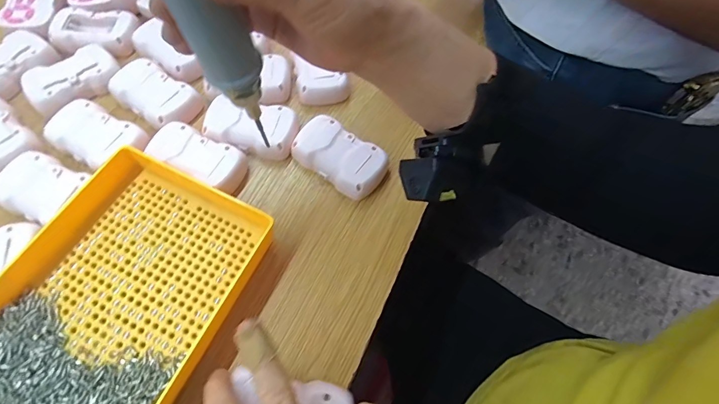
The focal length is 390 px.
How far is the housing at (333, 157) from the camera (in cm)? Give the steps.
Edges: (299, 131), (380, 183)
True span: about 8.9 cm
Span in pixels = sqrt((380 - 299)^2 + (183 - 131)^2) = 96 px
Distance from the camera = focal length * true span / span in pixels = 390 * 8.9 / 96 = 36.2 cm
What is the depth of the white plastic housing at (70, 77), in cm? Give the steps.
Edges: (27, 99), (116, 59)
True span: about 9.9 cm
Span in pixels = sqrt((116 - 27)^2 + (99 - 59)^2) = 98 px
Distance from the camera = focal length * true span / span in pixels = 390 * 9.9 / 98 = 39.4 cm
